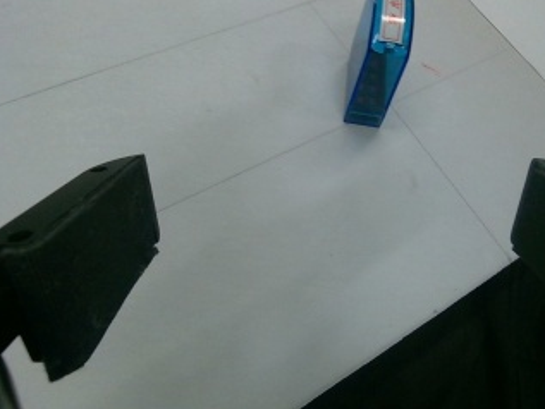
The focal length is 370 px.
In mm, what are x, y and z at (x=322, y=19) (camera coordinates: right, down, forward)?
(32, -116, 229)

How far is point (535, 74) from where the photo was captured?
21.8 centimetres

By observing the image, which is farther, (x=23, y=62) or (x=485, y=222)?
(x=23, y=62)

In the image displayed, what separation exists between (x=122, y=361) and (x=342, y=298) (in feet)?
0.301

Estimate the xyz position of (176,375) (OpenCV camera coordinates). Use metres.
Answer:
(-0.037, 0.067, 0.148)

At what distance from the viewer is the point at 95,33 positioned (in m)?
0.219

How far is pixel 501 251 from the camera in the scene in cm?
17.2

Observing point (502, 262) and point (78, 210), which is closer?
point (78, 210)

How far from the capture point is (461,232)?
175mm

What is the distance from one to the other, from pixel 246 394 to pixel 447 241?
11.3 centimetres

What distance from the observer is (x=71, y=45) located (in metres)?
0.214

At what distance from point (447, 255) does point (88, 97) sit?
0.198 m

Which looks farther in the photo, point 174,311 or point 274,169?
point 274,169

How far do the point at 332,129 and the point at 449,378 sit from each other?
0.138 meters

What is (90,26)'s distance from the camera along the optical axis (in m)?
0.221

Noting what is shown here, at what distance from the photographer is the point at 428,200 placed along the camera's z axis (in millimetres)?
181

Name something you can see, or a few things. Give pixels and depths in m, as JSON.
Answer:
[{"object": "blue box", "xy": [379, 57], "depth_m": 0.158}]

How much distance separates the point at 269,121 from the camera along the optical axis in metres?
0.198
